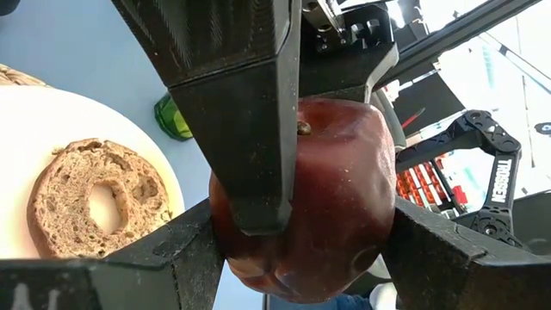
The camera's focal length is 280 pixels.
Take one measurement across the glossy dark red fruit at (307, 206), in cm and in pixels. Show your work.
True span ≈ 6.7 cm
Opposite edges: (231, 270), (391, 138)
Apparent span = √((391 − 231)² + (270 − 138)²) = 207 px
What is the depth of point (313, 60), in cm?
15.1
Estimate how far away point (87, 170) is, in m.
0.214
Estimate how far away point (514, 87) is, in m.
3.130
